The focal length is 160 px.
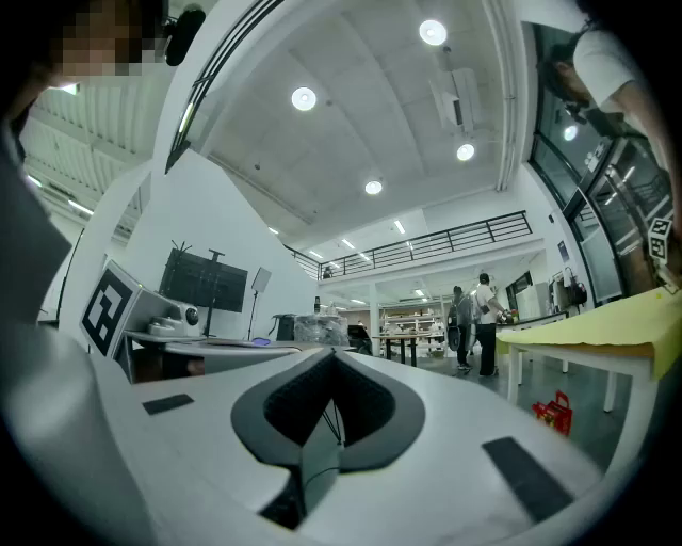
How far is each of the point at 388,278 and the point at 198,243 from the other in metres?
4.711

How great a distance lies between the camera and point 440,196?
4.483 metres

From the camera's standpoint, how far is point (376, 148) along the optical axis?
13.335 feet

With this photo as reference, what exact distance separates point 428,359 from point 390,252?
3.587m

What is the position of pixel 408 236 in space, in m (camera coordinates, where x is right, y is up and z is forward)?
(3.356, 1.603, 7.091)

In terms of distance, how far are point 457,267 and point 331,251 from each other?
6153 millimetres

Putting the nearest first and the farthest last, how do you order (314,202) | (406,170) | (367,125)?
(367,125) → (406,170) → (314,202)

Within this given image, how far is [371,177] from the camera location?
194.53 inches

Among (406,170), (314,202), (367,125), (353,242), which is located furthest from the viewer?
(353,242)

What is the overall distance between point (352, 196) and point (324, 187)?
1.088m

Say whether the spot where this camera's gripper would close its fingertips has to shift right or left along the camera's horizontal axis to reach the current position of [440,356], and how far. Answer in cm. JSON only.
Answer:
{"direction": "right", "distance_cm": 283.4}

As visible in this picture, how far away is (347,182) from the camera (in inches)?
204.14

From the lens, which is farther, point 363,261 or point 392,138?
point 363,261

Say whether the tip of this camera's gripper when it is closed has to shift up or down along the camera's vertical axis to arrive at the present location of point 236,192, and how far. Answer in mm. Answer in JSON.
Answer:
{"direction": "up", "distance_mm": 1549}

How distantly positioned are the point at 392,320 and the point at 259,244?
4.121 metres

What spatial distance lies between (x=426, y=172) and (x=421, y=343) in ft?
17.726

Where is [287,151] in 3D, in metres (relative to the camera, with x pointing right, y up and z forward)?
(-1.522, 3.624, 4.162)

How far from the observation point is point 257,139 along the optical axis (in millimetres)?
3674

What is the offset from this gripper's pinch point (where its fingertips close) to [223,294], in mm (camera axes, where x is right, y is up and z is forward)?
(-1620, -298, 1908)

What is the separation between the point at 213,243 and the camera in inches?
87.17

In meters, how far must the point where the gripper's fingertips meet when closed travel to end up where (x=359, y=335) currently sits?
2.723

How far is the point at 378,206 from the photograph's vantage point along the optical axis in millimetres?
5629

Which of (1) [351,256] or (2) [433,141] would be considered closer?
(2) [433,141]

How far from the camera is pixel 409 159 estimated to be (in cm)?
420.7

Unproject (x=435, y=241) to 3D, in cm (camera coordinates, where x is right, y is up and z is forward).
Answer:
(306.4, 90.0, 452.7)

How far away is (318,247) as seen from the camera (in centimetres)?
846.2

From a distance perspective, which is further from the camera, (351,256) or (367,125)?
(351,256)
